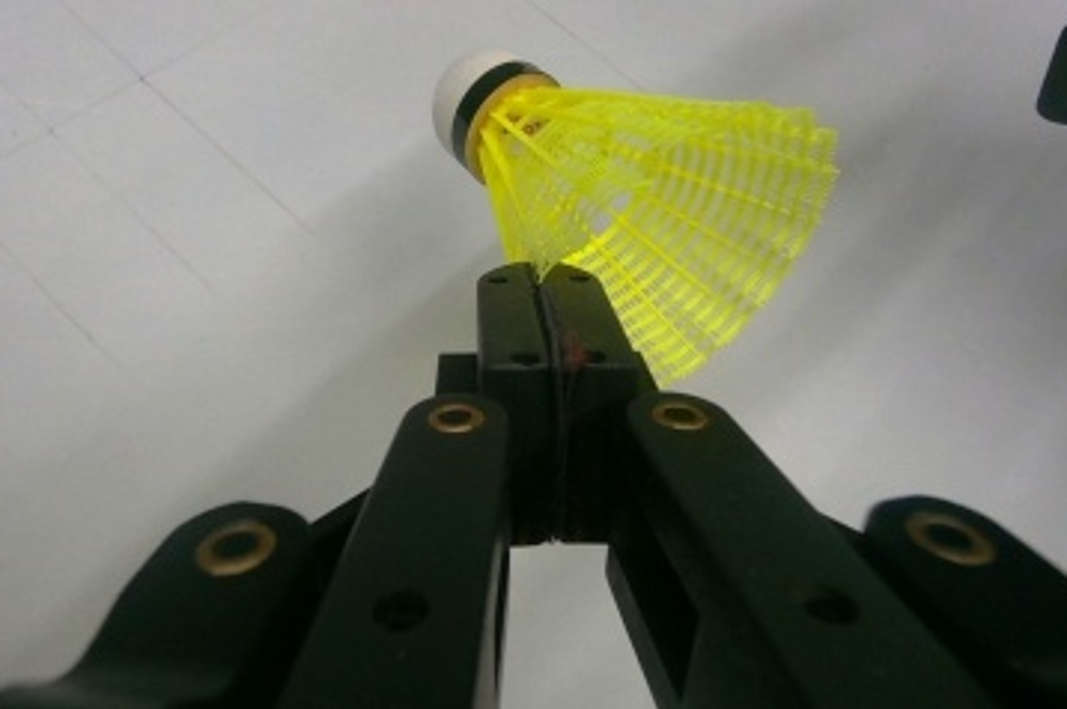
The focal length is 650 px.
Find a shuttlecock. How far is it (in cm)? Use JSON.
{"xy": [657, 195], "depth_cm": 12.0}
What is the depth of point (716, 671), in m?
0.052
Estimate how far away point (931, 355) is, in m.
0.201
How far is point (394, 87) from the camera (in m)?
0.208
